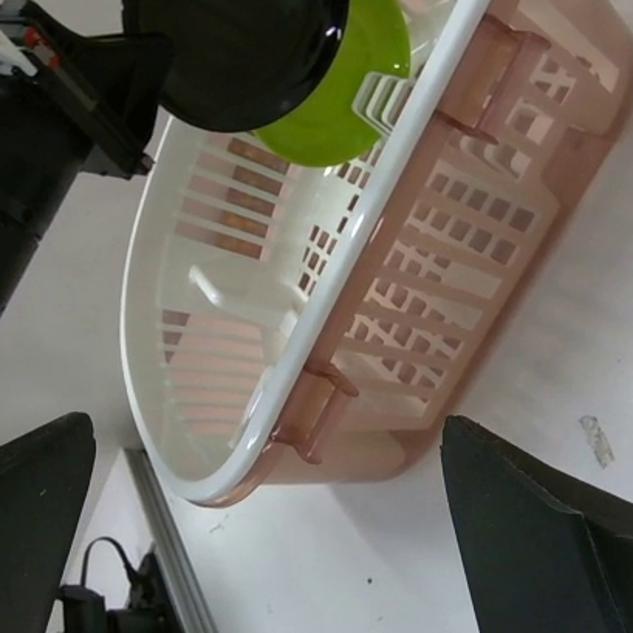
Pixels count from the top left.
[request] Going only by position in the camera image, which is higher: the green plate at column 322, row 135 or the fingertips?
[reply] the green plate at column 322, row 135
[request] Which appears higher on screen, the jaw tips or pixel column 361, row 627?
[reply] the jaw tips
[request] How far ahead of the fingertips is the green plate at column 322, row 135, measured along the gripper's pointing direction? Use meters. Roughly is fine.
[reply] 0.38 meters
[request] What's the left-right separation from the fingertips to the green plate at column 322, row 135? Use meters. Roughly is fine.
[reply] 0.03 meters to the right
